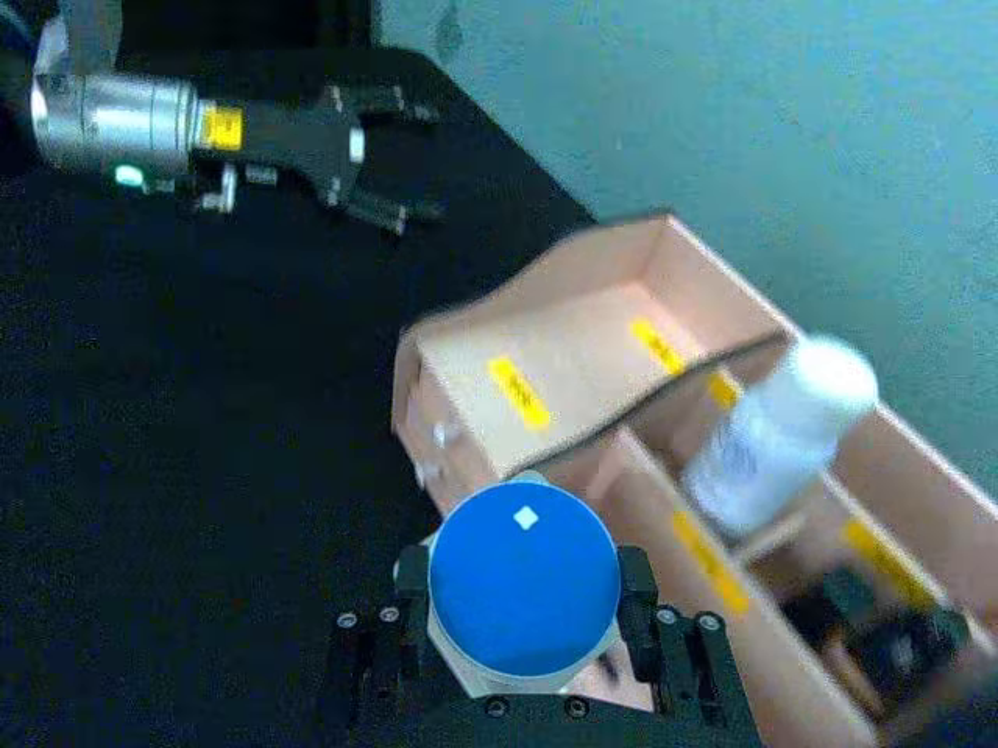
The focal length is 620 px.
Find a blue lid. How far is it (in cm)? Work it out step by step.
Position in the image: (524, 575)
Edges: (525, 482), (525, 675)
Span in pixels = 675 - 482 = 193 px
Real span: about 4.6 cm
Depth = focal length * real span / span in pixels = 620 * 4.6 / 193 = 14.8 cm
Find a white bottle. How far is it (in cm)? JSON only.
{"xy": [771, 448], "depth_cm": 24.7}
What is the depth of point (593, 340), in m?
0.381
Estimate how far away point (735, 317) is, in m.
0.366
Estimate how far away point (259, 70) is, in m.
0.717
